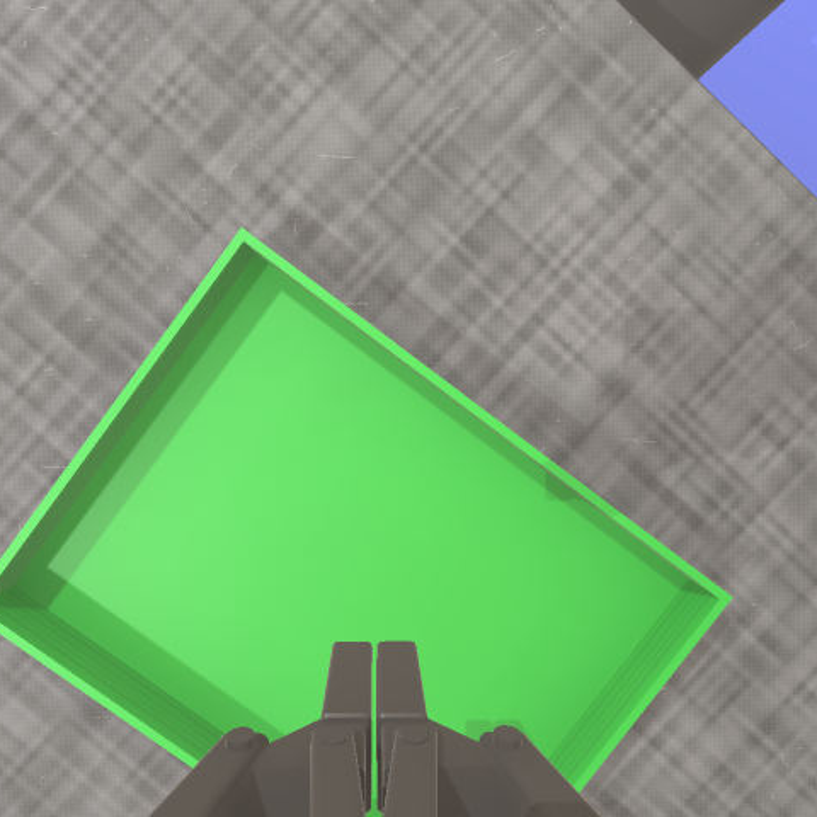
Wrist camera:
Query: Hey, is the tray near (327, 535) within 4 cm of your fingertips right now? Write 1 for yes and 0 for no.
Result: 0
Query: How far is the surface at (429, 205) laterally from where the fingertips are? In centimeters, please.
Result: right by 2.0 cm
Query: The surface at (237, 576) on the left side of the tool? Write 1 for yes and 0 for no.
Result: 1
Query: Horizontal alignment with the surface at (70, 193) requires moving which way, left or right?
Result: left
Query: fingertips to the surface at (429, 205), forward component along the approach axis only? In centimeters, please.
Result: around 8.7 cm
Query: Is the surface at (70, 193) higher or lower than the gripper's aim point in the wrist camera, and by what distance? In centimeters, please.
Result: up by 13.5 cm
